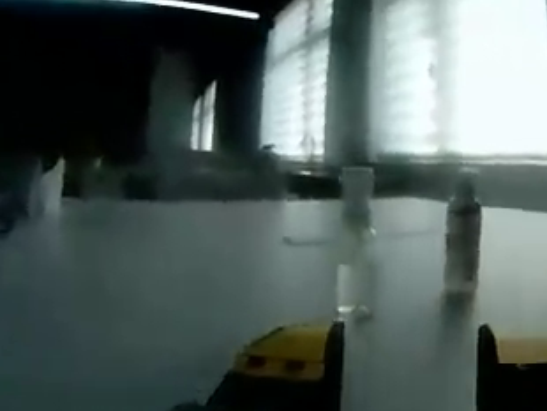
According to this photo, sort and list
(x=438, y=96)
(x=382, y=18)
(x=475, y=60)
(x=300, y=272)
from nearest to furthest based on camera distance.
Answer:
(x=300, y=272)
(x=475, y=60)
(x=438, y=96)
(x=382, y=18)

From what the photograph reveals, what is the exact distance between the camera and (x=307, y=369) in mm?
86

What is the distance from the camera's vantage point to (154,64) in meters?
4.347

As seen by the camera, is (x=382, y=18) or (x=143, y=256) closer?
(x=143, y=256)

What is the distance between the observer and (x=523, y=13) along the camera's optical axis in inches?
48.23

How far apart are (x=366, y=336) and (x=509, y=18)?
1.731m

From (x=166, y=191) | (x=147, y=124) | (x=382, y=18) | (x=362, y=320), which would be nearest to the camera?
(x=362, y=320)

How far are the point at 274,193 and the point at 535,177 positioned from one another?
1.057 m

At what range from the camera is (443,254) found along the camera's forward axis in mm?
474

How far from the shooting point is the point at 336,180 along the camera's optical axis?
192.4 centimetres

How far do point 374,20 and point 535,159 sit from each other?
1583mm

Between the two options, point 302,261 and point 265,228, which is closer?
point 302,261

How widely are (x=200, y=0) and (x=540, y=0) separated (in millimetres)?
3344

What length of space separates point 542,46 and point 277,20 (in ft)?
11.027

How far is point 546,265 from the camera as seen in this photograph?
364 millimetres

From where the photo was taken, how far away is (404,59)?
6.654ft

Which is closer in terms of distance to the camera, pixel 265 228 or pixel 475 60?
pixel 265 228

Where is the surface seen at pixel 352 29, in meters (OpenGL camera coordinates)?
(0.543, 1.337, -2.576)

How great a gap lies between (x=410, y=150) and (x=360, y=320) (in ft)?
6.343

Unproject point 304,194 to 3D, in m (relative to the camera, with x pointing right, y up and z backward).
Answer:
(0.208, 0.072, -2.523)

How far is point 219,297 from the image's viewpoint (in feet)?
1.115

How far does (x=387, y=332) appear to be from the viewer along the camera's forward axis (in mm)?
251

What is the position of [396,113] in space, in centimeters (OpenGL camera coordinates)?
(73.3, 55.8, -213.2)
